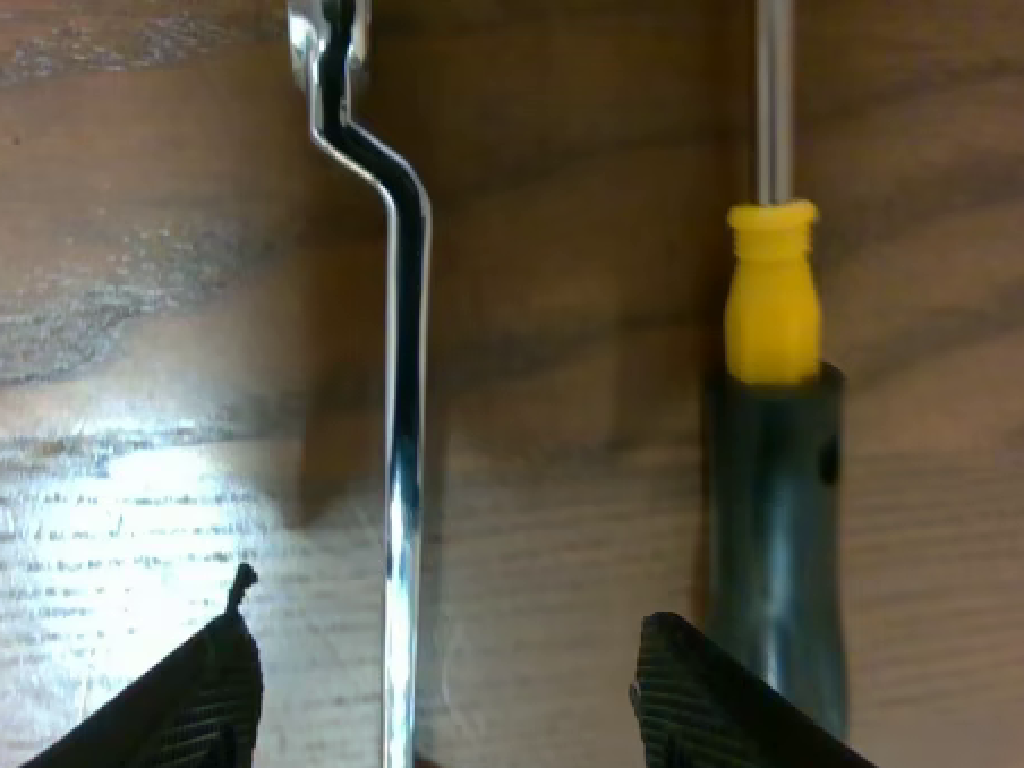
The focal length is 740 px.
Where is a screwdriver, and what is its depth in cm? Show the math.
Position in the image: (775, 397)
Endpoints: (726, 370), (835, 368)
Size in pixels = √((835 − 726)² + (370 − 368)²) = 109 px
True size ≈ 1.5 cm
Depth = focal length × true size / size in pixels = 740 × 1.5 / 109 = 10.2 cm
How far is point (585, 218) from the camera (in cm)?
10.4
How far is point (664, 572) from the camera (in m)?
0.13
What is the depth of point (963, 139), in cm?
10.6
